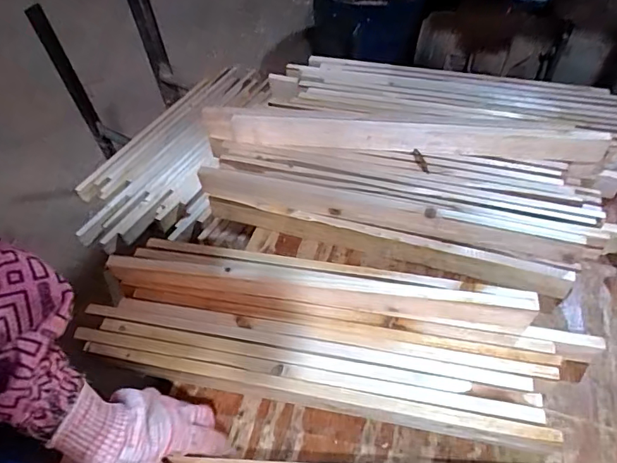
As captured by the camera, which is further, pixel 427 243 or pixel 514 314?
pixel 427 243

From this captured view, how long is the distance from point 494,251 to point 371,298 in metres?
0.185

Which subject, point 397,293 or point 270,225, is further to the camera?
point 270,225

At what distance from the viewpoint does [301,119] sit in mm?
643

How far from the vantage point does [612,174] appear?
2.153 ft

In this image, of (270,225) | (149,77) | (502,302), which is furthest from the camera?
(149,77)

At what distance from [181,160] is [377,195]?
615 millimetres

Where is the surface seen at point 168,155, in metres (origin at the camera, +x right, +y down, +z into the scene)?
(-0.330, -0.178, 1.087)

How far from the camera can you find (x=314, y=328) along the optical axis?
1.704ft

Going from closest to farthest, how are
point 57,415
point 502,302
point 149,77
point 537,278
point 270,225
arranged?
point 57,415, point 502,302, point 537,278, point 270,225, point 149,77

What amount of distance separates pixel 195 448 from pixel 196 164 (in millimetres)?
733

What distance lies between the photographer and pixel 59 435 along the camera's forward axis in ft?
1.219

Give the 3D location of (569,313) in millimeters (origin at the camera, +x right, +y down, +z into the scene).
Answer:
(323, 101, 558)

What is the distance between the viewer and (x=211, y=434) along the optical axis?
17.62 inches

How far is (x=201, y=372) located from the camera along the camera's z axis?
0.491 m

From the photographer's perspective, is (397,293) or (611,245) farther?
(611,245)

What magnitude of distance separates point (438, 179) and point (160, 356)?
407 mm

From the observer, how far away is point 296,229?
63.9 cm

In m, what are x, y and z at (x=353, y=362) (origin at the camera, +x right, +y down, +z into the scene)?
(0.049, 0.141, 0.490)

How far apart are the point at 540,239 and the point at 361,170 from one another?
0.790 feet

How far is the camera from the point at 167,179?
103.2 centimetres

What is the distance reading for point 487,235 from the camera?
56.5 centimetres

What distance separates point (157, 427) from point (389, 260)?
13.82 inches
